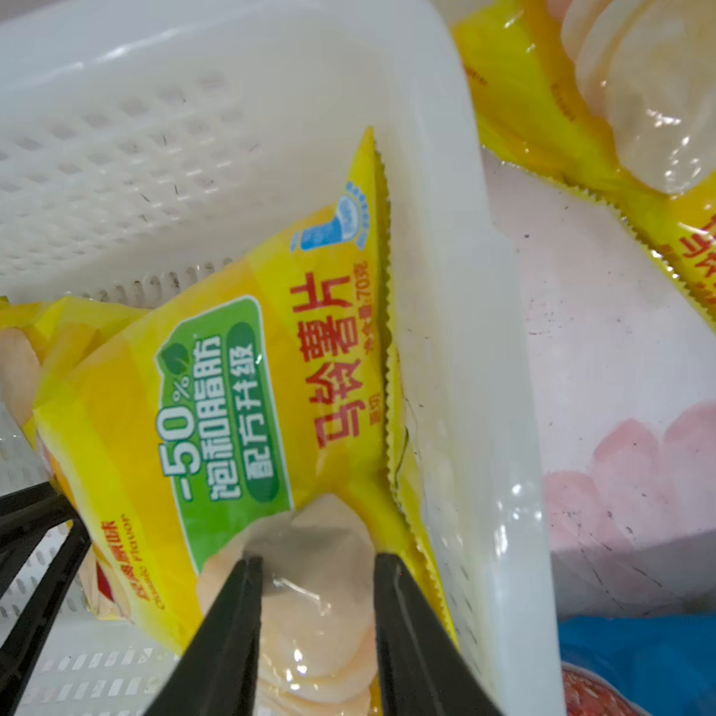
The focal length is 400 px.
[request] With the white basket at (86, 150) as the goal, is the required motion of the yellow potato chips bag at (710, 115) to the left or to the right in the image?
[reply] left
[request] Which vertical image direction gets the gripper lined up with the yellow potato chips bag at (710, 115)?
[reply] up
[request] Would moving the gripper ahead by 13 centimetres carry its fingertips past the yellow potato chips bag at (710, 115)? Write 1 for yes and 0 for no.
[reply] 1
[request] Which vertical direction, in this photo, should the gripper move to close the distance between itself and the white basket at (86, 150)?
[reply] up
